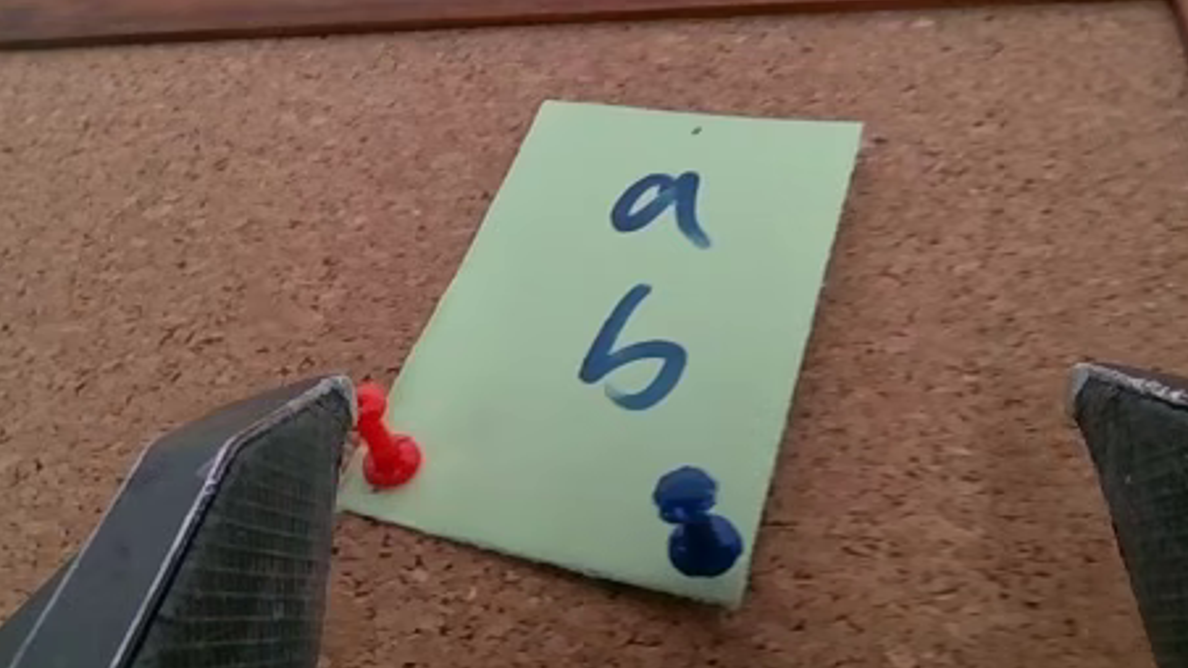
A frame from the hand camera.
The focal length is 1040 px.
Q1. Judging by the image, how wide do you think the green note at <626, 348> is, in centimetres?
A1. My estimate is 5 cm.

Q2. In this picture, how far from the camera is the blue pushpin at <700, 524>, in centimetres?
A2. Roughly 12 cm from the viewpoint.

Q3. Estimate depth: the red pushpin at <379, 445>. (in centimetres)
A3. About 13 cm.

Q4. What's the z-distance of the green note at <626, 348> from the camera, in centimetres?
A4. The green note at <626, 348> sits about 14 cm away.

